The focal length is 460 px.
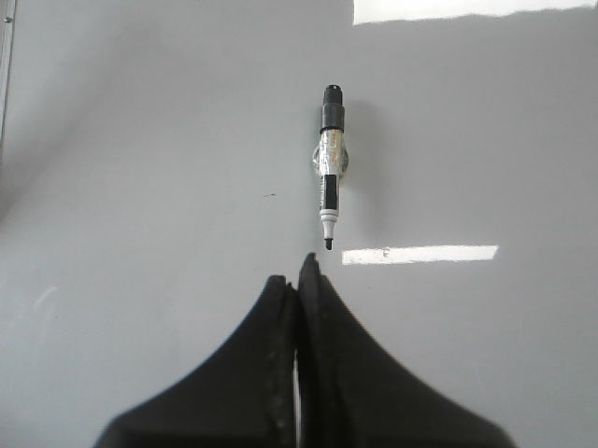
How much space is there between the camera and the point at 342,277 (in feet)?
1.202

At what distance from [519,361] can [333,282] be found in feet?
0.495

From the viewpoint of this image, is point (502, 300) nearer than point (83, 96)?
Yes

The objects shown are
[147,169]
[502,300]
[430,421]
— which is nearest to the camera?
[430,421]

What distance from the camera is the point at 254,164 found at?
15.33 inches

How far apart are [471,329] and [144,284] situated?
0.259 m

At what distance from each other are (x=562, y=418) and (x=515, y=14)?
1.095 ft

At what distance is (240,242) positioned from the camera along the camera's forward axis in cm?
37.6

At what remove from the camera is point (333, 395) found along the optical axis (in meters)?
0.071

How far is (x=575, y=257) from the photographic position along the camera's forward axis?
36.2 centimetres

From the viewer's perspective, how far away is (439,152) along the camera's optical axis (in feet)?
1.264

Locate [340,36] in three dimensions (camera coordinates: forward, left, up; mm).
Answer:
(412, -36, 149)

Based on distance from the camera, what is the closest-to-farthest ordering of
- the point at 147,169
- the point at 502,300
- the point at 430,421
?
1. the point at 430,421
2. the point at 502,300
3. the point at 147,169

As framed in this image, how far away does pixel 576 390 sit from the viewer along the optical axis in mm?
342

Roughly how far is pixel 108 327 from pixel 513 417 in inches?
12.40

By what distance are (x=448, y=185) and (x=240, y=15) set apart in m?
0.240

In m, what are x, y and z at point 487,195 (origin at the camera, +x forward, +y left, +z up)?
(0.376, -0.153, 0.006)

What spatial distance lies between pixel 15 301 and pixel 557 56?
19.57 inches

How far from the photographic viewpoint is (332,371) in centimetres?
7.6

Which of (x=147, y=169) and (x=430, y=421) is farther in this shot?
(x=147, y=169)

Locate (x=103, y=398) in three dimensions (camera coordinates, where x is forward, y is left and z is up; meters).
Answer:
(0.354, 0.150, -0.149)

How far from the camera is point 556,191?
0.374 m
